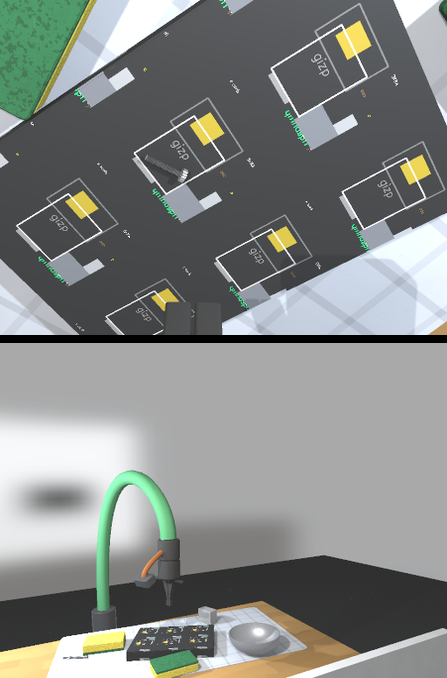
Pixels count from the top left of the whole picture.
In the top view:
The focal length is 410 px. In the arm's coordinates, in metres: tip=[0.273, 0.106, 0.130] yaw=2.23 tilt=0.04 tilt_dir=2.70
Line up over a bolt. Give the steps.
Bolt: pixel (168, 169)
Spot straight below the gripper: (189, 155)
Offset right in the image ≈ -0.011 m
Offset up in the image ≈ -0.006 m
Image right, in the arm's axes = (cos(yaw), sin(yaw)) = (cos(2.23), sin(2.23)) = (-0.612, 0.790)
Image up, in the arm's axes = (-sin(yaw), cos(yaw)) = (-0.790, -0.612)
Move = offset right * image right + offset up * image up = -0.011 * (-0.612, 0.790) + (-0.006) * (-0.790, -0.612) = (0.011, -0.005) m
Goal = tip + move = (0.273, 0.106) + (0.011, -0.005) = (0.284, 0.101) m
Length of the move = sqrt(0.011^2 + (-0.005)^2) = 0.012 m
Lined up already (within 0.02 m)? 0.012 < 0.02, so yes
